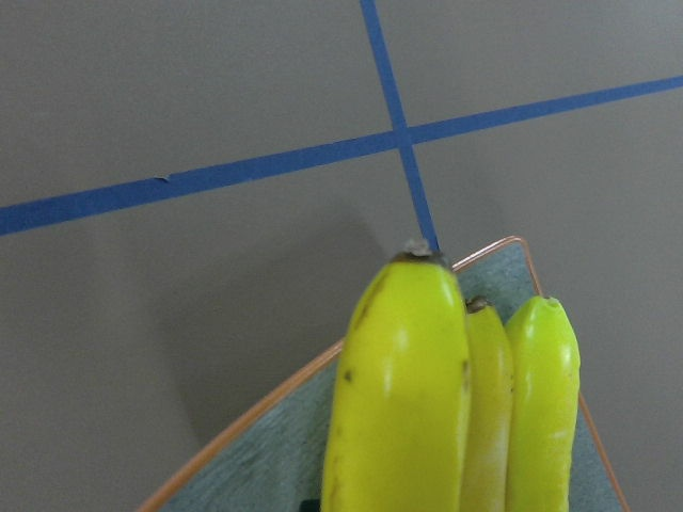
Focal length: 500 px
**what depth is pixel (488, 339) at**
6.7 inches

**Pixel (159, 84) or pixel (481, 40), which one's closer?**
pixel (159, 84)

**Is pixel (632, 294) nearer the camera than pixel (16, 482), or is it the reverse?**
pixel (16, 482)

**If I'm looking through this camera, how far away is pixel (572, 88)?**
14.3 inches

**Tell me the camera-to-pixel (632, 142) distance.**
15.8 inches

